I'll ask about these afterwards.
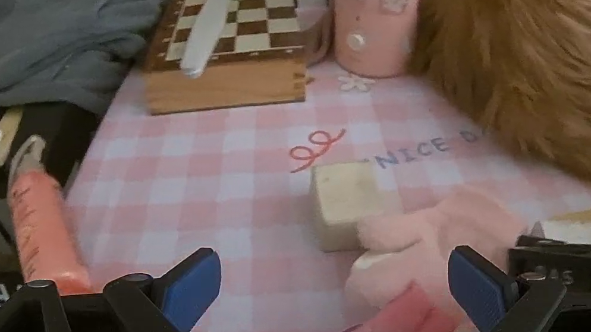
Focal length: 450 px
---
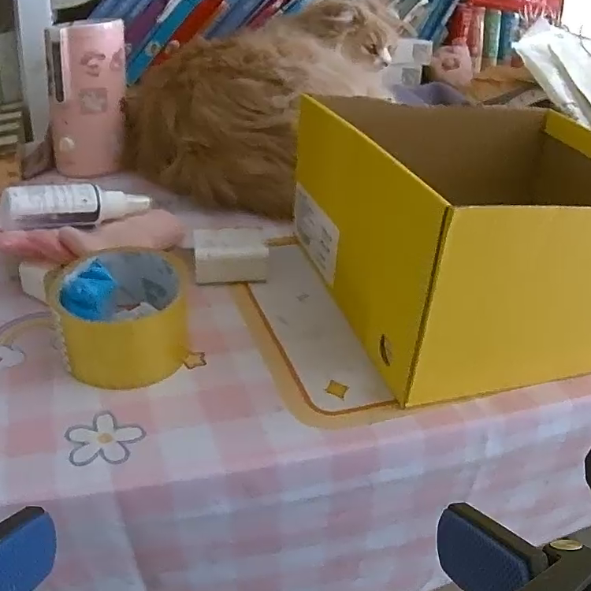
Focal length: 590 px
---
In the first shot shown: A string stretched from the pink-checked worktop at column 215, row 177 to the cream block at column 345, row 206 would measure 11.4 centimetres.
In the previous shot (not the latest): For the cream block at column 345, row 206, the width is 4.6 centimetres.
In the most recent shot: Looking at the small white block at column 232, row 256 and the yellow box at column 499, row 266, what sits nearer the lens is the yellow box.
